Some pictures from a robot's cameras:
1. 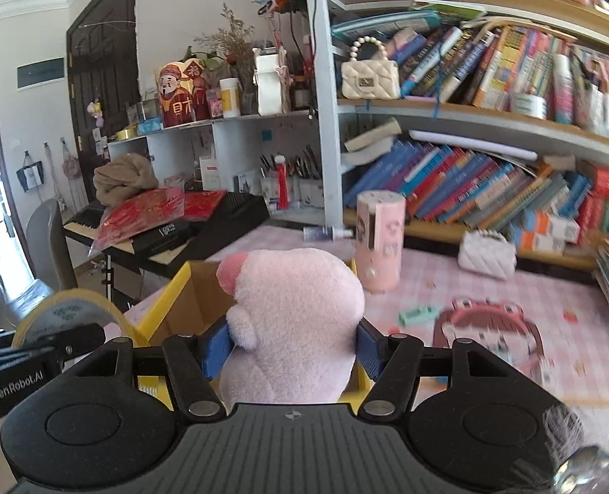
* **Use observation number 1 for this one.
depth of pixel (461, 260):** 53.6cm
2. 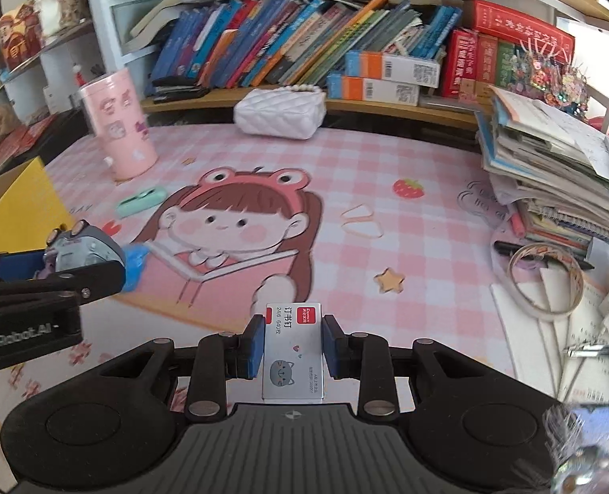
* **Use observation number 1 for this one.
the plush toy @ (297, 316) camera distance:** 11.5cm
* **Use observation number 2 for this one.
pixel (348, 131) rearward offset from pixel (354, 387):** 25.2cm
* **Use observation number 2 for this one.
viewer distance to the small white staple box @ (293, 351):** 12.6cm
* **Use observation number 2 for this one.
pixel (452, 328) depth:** 20.4cm
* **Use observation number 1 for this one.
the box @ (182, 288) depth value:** 37.5cm
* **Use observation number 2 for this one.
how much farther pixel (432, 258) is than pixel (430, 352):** 17.3cm
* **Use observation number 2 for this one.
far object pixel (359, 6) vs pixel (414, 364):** Pixel (359, 6)
